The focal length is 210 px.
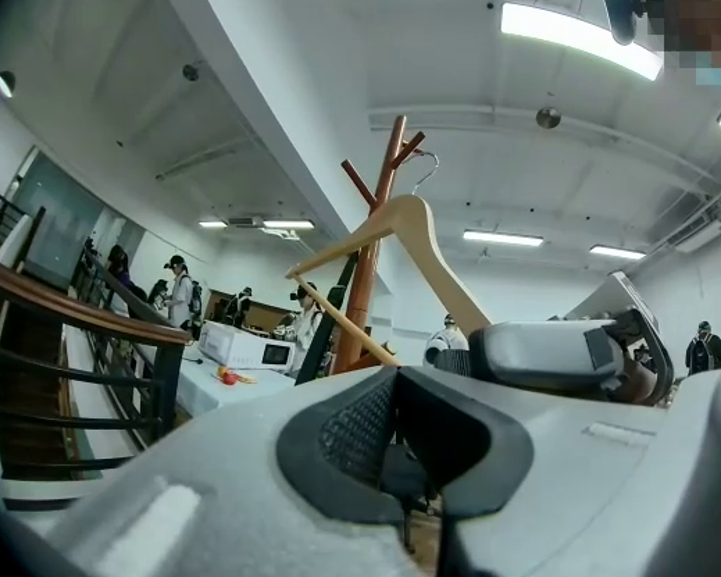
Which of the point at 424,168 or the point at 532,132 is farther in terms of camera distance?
the point at 424,168

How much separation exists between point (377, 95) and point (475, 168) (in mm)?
1526

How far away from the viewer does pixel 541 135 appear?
4.560 ft

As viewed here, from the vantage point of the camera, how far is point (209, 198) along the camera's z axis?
14.334ft

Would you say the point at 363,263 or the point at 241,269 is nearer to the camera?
the point at 363,263

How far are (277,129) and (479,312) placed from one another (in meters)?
1.370

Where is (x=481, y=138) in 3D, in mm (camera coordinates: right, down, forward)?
(1317, -1681, 1750)

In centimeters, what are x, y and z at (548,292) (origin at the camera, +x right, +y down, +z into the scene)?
(358.7, 16.9, 311.5)

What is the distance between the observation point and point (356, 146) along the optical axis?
6.266 feet

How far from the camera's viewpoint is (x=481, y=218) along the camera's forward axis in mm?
3034

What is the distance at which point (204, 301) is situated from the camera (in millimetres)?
5593

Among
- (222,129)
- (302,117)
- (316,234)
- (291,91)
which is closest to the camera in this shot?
(291,91)

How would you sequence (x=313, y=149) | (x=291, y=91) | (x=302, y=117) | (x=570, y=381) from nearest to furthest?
(x=570, y=381), (x=291, y=91), (x=302, y=117), (x=313, y=149)

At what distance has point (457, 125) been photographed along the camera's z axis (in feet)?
5.490

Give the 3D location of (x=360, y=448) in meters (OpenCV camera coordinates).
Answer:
(-0.002, 0.066, 0.077)

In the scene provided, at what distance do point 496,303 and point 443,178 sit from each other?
2481mm

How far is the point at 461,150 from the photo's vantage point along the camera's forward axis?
2.007 metres

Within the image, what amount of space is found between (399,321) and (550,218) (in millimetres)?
3233

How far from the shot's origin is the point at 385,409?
96 millimetres

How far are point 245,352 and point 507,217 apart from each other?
383.9cm

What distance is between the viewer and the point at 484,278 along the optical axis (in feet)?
11.773

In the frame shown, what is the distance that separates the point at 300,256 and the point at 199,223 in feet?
10.054

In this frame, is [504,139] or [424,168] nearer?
[504,139]
